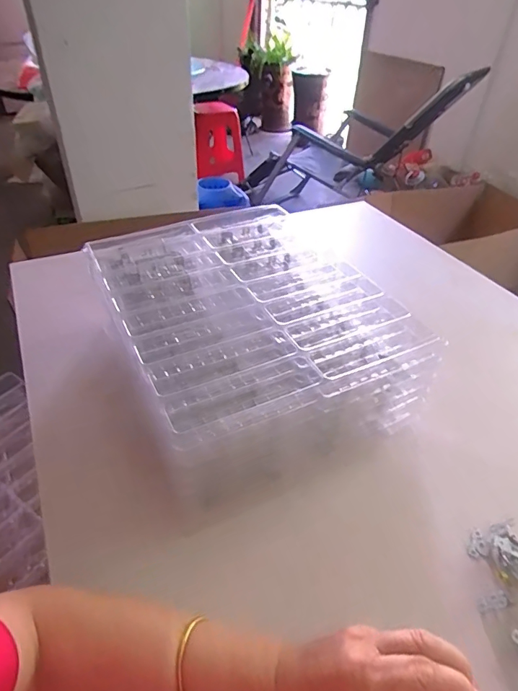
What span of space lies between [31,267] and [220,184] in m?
1.728

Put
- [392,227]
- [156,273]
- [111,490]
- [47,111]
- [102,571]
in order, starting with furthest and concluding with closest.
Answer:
[47,111] → [392,227] → [156,273] → [111,490] → [102,571]

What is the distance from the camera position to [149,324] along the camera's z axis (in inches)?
22.53

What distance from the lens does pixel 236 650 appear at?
1.203 ft

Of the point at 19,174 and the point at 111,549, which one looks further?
the point at 19,174

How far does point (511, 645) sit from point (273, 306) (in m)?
0.439

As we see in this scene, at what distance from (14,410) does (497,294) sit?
0.977 m

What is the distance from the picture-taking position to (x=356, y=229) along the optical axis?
3.547ft

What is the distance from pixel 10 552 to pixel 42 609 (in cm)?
40.2

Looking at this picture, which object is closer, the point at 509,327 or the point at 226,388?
the point at 226,388

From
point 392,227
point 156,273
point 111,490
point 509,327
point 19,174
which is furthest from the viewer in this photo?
point 19,174

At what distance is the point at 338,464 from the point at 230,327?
8.66 inches

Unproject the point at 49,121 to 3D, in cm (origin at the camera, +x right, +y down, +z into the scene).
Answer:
(-81.3, -86.9, 172.5)

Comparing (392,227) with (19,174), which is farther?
(19,174)

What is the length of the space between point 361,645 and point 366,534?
8.74 inches

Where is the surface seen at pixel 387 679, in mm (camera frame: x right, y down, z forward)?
(87, 226, 301)

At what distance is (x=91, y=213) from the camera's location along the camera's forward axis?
2.209 meters

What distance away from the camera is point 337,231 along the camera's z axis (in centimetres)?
112.1

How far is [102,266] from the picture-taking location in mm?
675

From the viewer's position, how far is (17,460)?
2.661 feet

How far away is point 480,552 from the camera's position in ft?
1.628

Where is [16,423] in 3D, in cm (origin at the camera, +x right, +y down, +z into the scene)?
(-48.2, 15.4, 88.5)

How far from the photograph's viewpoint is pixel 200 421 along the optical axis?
47.3 cm
